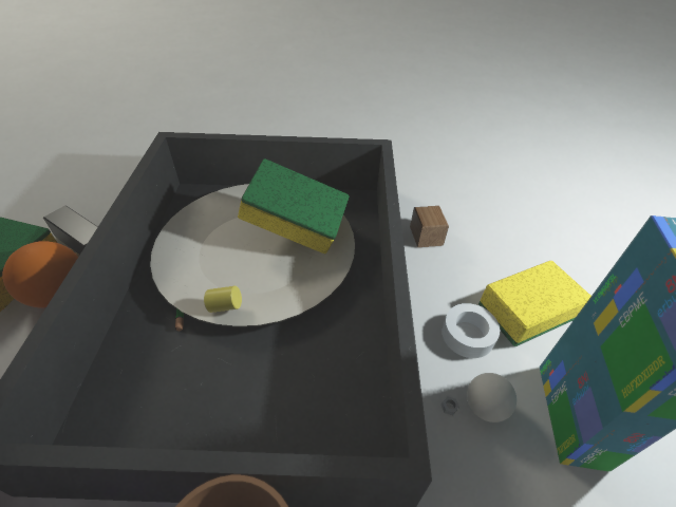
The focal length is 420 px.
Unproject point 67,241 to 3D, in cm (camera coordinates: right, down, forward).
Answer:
(-31.3, -1.4, 48.0)

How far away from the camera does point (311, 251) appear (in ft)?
1.595

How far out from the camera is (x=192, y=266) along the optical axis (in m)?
0.462

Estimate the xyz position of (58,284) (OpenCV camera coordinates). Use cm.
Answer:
(-26.9, 3.0, 40.0)

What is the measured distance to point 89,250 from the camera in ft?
1.265

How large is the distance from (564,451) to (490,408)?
66 millimetres

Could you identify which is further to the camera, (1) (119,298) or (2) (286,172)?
(2) (286,172)

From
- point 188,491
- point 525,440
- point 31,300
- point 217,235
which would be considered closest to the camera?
point 188,491

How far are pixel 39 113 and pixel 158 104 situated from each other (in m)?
0.195

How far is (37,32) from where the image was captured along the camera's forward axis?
98.1 centimetres

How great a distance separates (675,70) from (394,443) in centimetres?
105.7

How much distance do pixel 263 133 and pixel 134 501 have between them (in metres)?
0.534

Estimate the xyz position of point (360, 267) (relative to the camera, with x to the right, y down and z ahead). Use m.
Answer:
(0.026, 0.016, 0.476)

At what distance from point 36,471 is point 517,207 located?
565 mm

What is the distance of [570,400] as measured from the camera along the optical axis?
32.9cm

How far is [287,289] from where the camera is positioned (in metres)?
0.441

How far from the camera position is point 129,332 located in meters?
0.409

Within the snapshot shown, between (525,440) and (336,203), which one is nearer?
(525,440)

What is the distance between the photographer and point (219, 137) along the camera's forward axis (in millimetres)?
529

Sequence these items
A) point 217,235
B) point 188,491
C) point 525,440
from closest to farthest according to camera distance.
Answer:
1. point 188,491
2. point 525,440
3. point 217,235

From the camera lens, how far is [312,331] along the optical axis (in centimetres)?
41.5

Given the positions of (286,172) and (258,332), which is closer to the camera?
(258,332)

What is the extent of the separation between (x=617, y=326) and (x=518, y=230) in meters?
0.266
